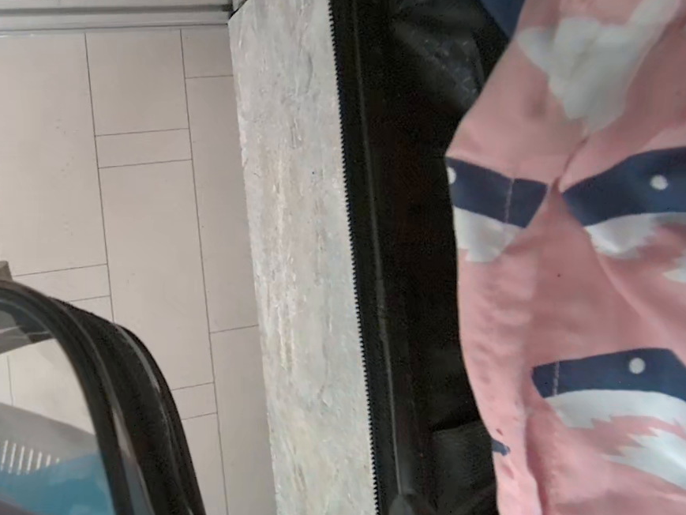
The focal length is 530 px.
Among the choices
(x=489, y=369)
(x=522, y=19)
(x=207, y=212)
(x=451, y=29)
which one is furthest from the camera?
(x=207, y=212)

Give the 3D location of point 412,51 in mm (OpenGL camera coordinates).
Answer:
(24, 75, -222)

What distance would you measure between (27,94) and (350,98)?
1.741 feet

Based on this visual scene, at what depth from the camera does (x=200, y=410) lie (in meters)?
0.708

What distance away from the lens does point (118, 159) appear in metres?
0.635

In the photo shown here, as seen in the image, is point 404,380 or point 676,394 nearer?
point 676,394

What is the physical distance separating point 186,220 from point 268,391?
0.229m

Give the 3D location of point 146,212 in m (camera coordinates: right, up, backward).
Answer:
(-0.257, 0.052, -0.659)

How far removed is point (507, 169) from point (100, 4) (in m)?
0.592

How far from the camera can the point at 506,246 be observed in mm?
174

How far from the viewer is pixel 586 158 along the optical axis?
167 millimetres

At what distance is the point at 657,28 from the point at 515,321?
77 mm

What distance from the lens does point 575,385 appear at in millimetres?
186

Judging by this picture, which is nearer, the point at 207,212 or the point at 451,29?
the point at 451,29

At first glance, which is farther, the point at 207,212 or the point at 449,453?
the point at 207,212

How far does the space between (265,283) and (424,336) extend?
1.422ft

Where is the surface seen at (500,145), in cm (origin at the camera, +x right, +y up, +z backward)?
(4.0, 3.0, -17.0)

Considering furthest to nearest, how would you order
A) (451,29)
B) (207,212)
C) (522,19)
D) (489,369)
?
(207,212) → (451,29) → (489,369) → (522,19)

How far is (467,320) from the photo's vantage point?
0.608 ft

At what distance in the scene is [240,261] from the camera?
2.390 ft

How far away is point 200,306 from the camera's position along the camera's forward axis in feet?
2.310

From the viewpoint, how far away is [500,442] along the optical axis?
0.637ft

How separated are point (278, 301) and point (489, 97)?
46.7 centimetres
